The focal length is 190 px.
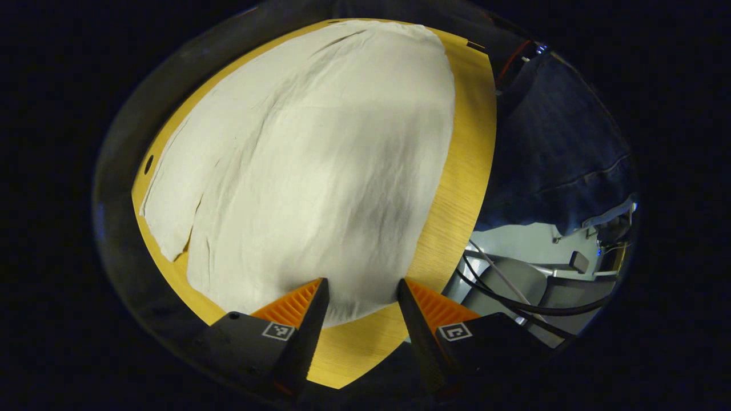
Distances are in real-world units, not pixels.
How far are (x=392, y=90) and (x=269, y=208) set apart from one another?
0.173m

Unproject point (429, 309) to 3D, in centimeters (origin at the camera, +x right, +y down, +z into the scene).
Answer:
(3.8, 6.8, 8.8)

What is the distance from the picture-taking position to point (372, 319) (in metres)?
0.131

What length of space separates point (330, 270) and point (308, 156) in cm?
10.7

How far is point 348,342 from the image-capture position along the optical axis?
5.08 inches

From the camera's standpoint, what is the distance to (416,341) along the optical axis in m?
0.077

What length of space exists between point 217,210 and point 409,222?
7.06 inches

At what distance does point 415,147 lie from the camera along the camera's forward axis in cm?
14.0

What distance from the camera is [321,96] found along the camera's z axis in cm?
14.7

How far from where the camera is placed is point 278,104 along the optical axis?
0.147 meters

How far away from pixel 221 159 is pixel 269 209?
0.094 m

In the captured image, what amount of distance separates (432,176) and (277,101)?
179 mm

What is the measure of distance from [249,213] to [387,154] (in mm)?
131

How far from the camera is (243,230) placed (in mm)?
135

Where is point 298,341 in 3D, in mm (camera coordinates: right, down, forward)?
(-32, 71, 61)

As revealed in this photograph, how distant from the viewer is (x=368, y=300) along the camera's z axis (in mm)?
132

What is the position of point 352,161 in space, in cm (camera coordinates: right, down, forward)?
(-1.0, -4.3, 14.1)

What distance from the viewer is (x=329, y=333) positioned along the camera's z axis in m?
0.131
